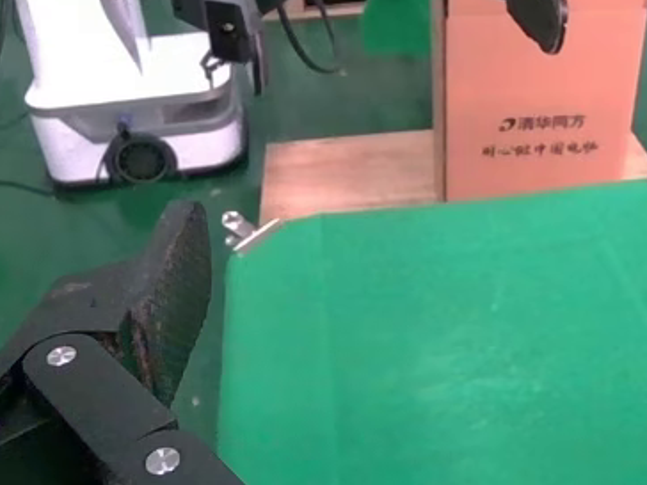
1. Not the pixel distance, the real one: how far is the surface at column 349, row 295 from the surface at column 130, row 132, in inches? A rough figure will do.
Approx. 64 in
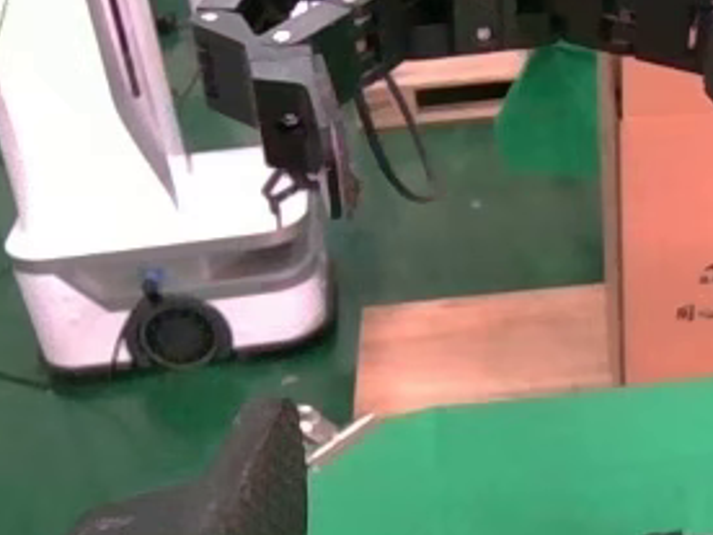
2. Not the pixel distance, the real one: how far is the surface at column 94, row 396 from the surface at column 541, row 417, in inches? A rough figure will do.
Approx. 65 in
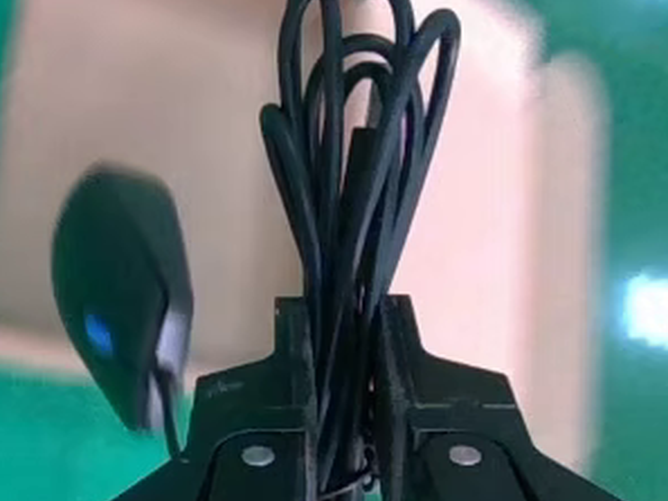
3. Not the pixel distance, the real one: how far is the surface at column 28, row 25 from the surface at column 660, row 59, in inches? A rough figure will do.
Approx. 18 in
